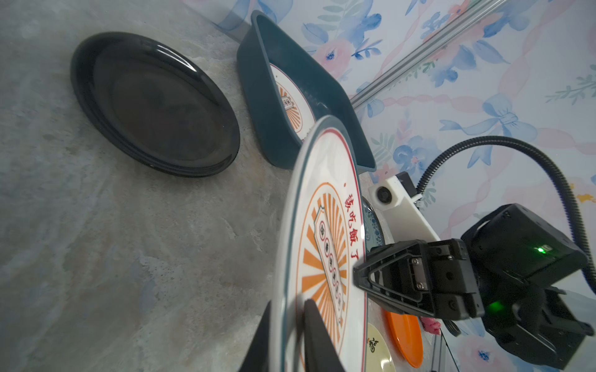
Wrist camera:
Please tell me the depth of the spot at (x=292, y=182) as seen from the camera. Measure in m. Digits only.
0.077
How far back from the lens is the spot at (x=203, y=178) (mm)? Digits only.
225
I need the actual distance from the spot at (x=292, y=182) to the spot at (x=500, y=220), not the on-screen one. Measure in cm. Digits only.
26.1
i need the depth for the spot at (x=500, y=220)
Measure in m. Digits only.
0.218
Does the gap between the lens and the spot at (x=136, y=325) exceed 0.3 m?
No.
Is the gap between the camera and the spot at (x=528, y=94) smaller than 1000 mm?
Yes.
